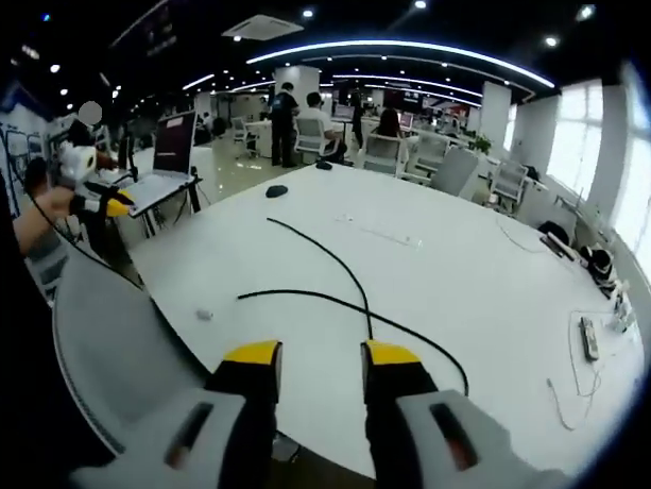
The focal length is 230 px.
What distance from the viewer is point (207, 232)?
0.669 meters

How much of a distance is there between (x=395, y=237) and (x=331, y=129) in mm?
2397

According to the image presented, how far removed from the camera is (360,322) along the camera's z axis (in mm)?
416

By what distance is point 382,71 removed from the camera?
4.481 meters

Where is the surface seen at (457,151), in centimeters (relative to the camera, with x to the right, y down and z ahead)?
(94.3, -66.5, 130.5)

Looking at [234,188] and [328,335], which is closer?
[328,335]

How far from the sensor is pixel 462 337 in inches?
14.56

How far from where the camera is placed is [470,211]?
883 mm

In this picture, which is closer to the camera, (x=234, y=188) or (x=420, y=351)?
(x=420, y=351)

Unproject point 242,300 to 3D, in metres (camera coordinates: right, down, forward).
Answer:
(-0.179, 0.121, 0.451)

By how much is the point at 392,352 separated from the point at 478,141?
3515 mm

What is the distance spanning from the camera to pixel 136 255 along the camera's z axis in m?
0.550

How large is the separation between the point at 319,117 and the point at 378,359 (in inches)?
111.06

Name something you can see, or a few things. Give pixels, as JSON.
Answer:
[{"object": "cable", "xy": [343, 265]}]

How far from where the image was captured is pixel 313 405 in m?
0.279

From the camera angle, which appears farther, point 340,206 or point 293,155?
point 293,155

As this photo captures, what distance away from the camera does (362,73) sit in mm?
4677

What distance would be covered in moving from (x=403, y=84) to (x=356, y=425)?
21.552 feet
